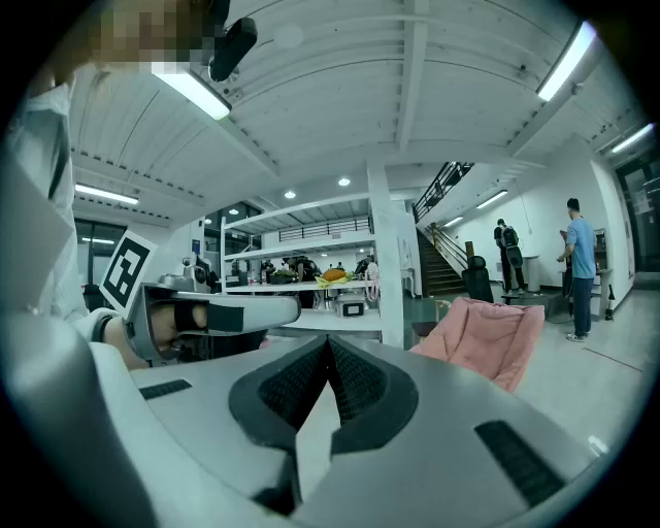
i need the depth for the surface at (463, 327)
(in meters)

I'd say 0.809 meters.

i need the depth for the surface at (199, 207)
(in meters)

I'd say 2.647 meters.

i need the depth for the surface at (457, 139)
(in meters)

I'd say 1.559 meters.

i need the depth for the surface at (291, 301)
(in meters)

I'd say 0.124 meters.

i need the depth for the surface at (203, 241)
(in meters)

I'd say 4.143 meters.

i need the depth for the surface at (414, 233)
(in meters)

I'd say 3.567 meters.

